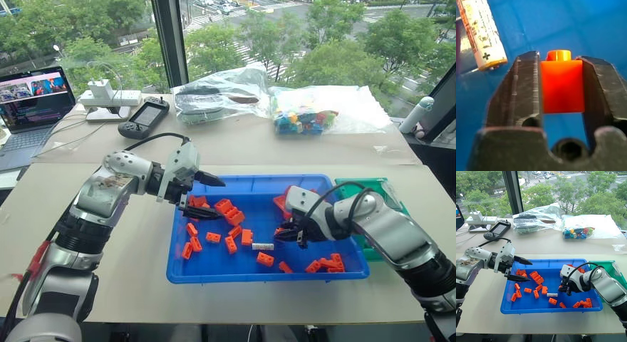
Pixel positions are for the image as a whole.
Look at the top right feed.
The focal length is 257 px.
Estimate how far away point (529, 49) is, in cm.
12.4
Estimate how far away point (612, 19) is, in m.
0.122
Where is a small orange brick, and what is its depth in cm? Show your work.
Pixel: (561, 86)
Edges: (560, 50), (563, 113)
Size in the image = √((563 - 560)² + (113 - 50)²) = 63 px
Physical size ≈ 2.5 cm
Depth = focal length · physical size / size in the image = 257 · 2.5 / 63 = 10.2 cm
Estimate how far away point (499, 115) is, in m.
0.066
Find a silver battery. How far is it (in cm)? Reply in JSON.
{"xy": [479, 19], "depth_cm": 11.4}
